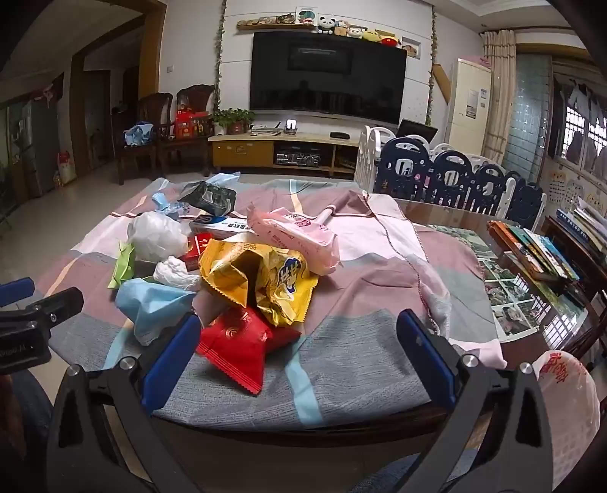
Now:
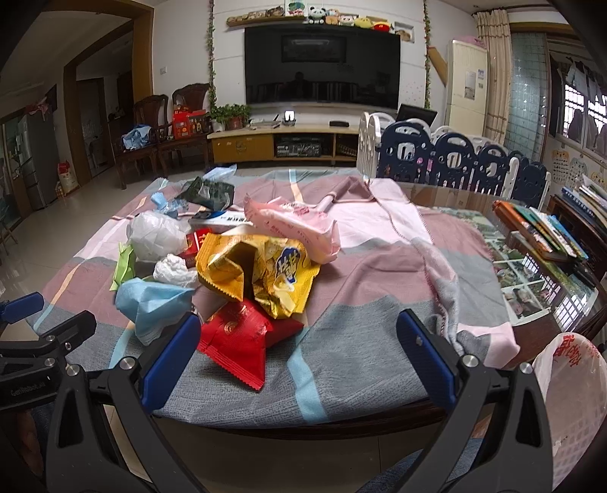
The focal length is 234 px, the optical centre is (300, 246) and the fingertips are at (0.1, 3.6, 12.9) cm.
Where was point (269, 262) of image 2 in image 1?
[272, 271]
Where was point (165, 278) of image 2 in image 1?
[166, 280]
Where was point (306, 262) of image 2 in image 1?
[305, 273]
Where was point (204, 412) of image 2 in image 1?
[202, 413]
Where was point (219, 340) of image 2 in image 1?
[219, 344]
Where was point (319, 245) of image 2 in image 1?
[319, 257]
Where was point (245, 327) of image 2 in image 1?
[246, 333]
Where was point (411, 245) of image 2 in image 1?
[406, 261]
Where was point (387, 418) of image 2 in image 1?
[379, 424]
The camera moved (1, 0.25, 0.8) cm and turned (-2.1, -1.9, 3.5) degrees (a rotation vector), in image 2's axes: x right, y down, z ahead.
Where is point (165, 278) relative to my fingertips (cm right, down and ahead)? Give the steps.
In image 1: (166, 280)
Lens distortion: noticeable, but triangulation still works here
Corrected for the turn = (166, 280) rotated by (2.1, 1.9, -3.5) degrees = (179, 278)
Disparity in x = 179 - 165 = 14 px
Pixels from centre = 179 - 300 = -121 px
Depth = (focal length * move right - pixels from centre * move ahead) / disparity = (234 * 1 - (-121) * 0.8) / 14 = (234 - (-96.8)) / 14 = 330.8 / 14 = 23.6 cm
Right of the camera ≈ -15.5 cm
Down from the camera ≈ 3.8 cm
From the fingertips = (right, down, depth) - fingertips = (-15.5, 3.8, 23.6) - (0.1, 3.6, 12.9) = (-15.6, 0.2, 10.7) cm
Between the fingers? no
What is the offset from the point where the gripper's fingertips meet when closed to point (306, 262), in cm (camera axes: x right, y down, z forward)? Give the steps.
In image 1: (305, 273)
Lens distortion: small
Corrected for the turn = (305, 273) rotated by (2.1, 1.9, -3.5) degrees = (314, 264)
Disparity in x = 314 - 306 = 8 px, too small to triangulate
Depth by eye ≈ 25.8 cm
Right of the camera = (x - centre x) * depth / focal length = (306 - 300) * 25.8 / 234 = 0.7 cm
Down from the camera = (y - centre y) * depth / focal length = (262 - 246) * 25.8 / 234 = 1.8 cm
From the fingertips = (right, down, depth) - fingertips = (0.7, 1.8, 25.8) - (0.1, 3.6, 12.9) = (0.6, -1.8, 12.9) cm
Between the fingers? no
